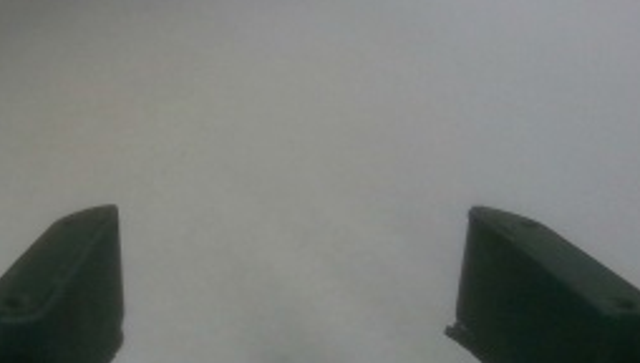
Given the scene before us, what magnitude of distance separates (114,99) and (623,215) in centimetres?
21.0

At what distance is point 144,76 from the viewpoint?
0.832 feet

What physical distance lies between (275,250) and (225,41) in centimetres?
12.6

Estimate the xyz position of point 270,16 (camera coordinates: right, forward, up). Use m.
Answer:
(-0.026, 0.284, 0.085)

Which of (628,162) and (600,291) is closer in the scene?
(600,291)

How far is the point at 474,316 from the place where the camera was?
0.101m

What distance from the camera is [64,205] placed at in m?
0.204

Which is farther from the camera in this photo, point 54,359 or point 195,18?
point 195,18

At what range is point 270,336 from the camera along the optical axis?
174 millimetres

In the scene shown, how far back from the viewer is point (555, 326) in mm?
82

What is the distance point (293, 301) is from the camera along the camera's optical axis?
0.182 meters

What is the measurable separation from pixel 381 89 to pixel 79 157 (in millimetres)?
135

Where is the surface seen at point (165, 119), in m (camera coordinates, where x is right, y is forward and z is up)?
(-0.068, 0.235, 0.027)

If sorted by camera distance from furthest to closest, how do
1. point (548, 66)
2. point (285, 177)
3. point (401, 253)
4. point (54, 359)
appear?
1. point (548, 66)
2. point (285, 177)
3. point (401, 253)
4. point (54, 359)

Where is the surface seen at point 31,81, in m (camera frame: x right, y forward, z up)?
(-0.139, 0.250, 0.049)

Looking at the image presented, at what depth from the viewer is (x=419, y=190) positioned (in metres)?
0.214

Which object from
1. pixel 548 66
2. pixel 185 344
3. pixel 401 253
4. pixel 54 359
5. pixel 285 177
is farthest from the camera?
pixel 548 66

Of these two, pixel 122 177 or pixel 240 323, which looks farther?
pixel 122 177

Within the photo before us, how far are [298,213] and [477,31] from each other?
13.7cm

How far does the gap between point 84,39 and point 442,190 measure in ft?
0.631

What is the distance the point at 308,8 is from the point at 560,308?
0.237 meters

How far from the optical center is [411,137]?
232mm

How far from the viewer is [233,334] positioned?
0.173 metres
